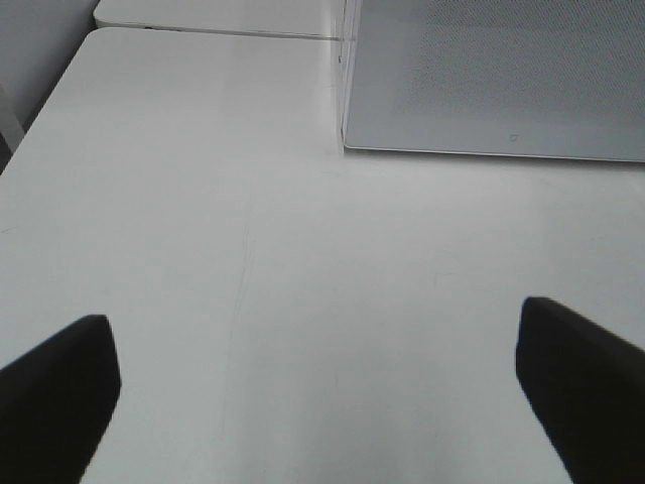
Of the surface at [554, 176] and the surface at [124, 411], nearest the camera position is the surface at [124, 411].
The segment joining the surface at [159, 91] and the surface at [124, 411] has a length of 38.9 cm.
From the lens, the surface at [159, 91] is about 60.2 cm away.
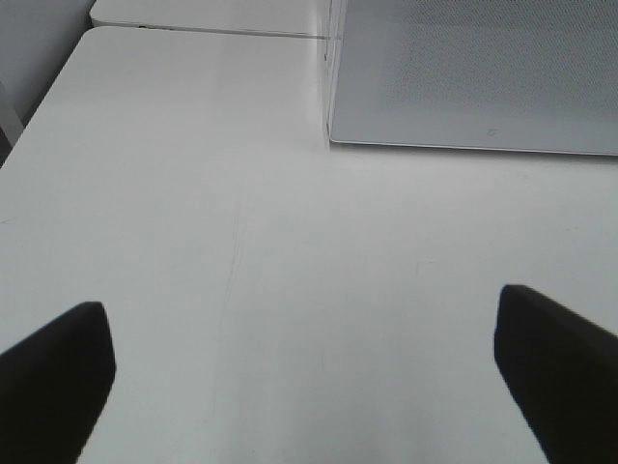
Of the surface at [498, 390] and the surface at [328, 141], nearest the camera position is the surface at [498, 390].
The segment joining the surface at [406, 287] and the surface at [70, 44] has a length of 60.0 cm.
From the lens, the surface at [290, 150] is about 53.1 cm away.
